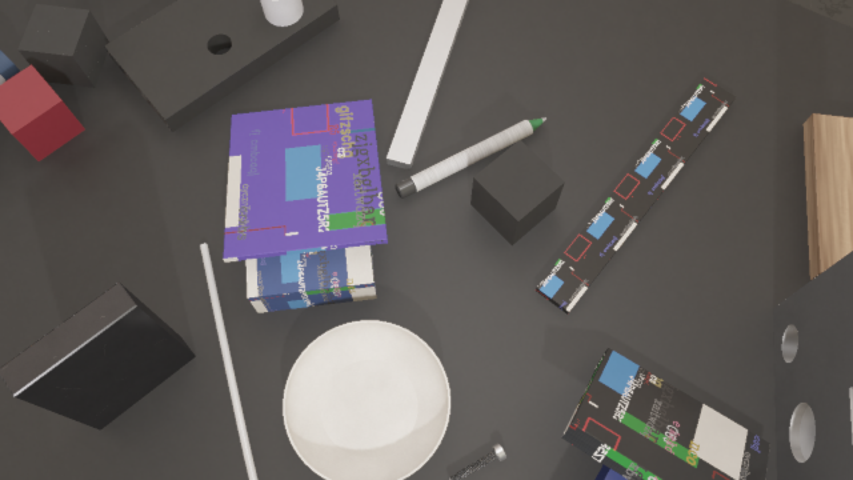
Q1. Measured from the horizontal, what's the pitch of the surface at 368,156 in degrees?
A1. 17 deg

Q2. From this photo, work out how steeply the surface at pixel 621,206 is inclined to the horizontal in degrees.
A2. 0 deg

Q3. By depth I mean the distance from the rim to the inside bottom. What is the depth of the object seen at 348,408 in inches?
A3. 0.9 inches

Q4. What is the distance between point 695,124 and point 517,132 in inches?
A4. 5.5 inches

